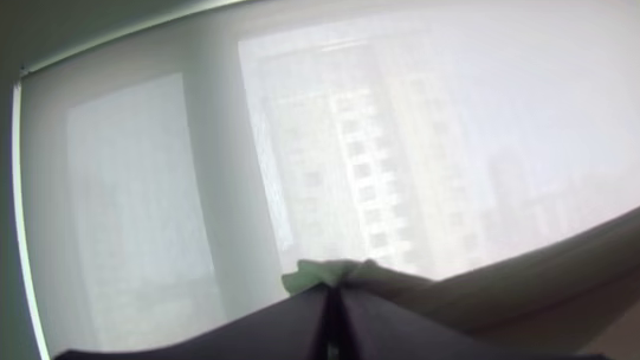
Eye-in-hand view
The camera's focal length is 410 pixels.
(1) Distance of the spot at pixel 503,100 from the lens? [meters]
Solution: 0.860 m
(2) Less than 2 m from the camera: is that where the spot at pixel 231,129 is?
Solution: yes
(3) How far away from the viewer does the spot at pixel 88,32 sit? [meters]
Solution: 0.910 m
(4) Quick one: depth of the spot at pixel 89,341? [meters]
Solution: 0.796 m
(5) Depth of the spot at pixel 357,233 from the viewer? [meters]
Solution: 0.831 m
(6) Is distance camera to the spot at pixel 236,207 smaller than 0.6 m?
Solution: no
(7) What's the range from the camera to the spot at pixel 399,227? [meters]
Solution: 0.830 m
